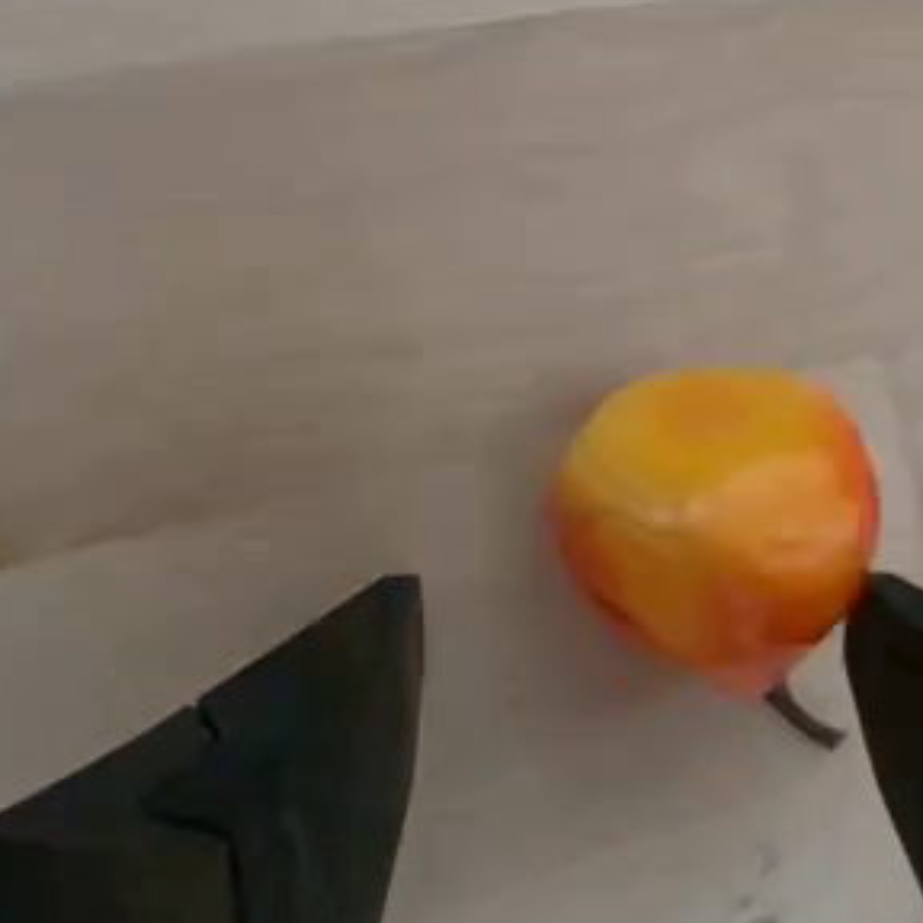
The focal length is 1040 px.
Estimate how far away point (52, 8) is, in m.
0.106
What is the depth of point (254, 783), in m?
0.062
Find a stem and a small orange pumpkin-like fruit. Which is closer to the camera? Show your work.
Stem: pixel (799, 716), depth ≈ 12.3 cm
Small orange pumpkin-like fruit: pixel (713, 482), depth ≈ 9.3 cm
Compare the depths: 9.3 < 12.3
Closer to the camera: small orange pumpkin-like fruit
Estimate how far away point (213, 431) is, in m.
0.108
